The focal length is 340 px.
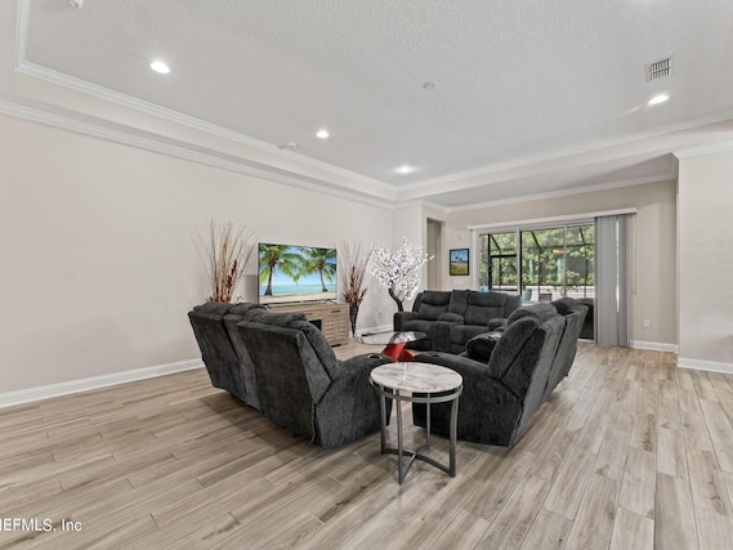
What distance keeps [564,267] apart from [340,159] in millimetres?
4783

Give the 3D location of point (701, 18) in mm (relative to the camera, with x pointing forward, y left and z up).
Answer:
(2677, -2504, 1925)

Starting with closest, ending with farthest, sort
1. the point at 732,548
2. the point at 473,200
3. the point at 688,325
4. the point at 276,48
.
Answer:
the point at 732,548 < the point at 276,48 < the point at 688,325 < the point at 473,200

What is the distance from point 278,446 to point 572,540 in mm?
1806

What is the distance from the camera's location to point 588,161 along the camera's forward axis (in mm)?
5244

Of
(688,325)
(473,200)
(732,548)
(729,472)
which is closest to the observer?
(732,548)

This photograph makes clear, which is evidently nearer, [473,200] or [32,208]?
[32,208]

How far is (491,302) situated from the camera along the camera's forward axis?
563 centimetres

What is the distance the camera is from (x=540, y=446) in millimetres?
2548

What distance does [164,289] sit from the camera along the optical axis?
4232 mm

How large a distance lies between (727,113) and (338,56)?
4665 mm

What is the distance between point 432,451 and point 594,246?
5752 millimetres

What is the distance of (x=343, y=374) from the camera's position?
243 cm

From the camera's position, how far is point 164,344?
166 inches

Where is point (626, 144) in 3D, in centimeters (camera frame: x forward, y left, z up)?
(495, -363, 182)

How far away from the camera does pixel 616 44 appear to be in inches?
116

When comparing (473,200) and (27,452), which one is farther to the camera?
(473,200)

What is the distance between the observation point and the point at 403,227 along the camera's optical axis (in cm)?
774

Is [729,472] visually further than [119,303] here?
No

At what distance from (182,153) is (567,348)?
5.02m

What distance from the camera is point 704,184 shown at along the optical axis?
4.59 metres

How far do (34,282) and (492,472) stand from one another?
176 inches

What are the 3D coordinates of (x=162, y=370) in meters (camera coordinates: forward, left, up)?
(4.17, 2.57, -1.20)
